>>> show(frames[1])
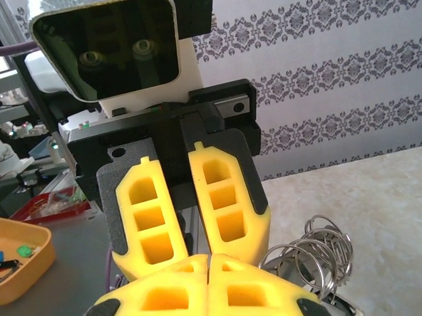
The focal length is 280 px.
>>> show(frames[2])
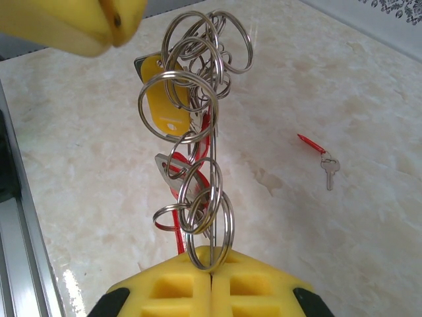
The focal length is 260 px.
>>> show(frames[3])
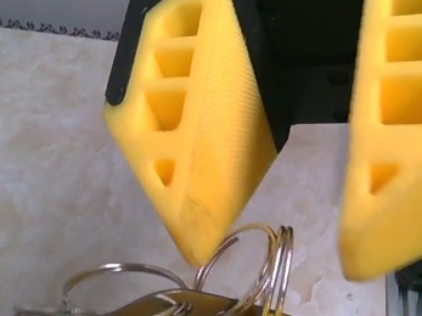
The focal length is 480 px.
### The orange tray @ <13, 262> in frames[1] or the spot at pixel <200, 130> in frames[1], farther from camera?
the orange tray @ <13, 262> in frames[1]

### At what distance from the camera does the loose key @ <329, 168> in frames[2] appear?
36.2 cm

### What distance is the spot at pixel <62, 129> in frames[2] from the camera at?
41.0 cm

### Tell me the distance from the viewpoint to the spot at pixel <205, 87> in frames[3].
10.2 cm

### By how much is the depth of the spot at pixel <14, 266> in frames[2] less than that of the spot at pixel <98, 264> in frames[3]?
15.9 cm

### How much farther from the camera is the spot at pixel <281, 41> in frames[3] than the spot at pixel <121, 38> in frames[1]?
4.7 cm

